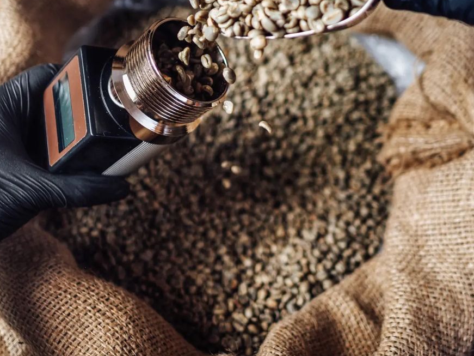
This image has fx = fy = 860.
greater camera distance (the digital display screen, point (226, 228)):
Point (226, 228).
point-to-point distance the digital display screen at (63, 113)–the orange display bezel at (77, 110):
2.9 cm.
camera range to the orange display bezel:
62.0 cm.
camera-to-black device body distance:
60.8 cm.
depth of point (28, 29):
74.2 cm.
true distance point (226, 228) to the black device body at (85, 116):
21.4 cm.
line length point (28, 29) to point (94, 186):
16.7 cm.
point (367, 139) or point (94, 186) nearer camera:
Point (94, 186).
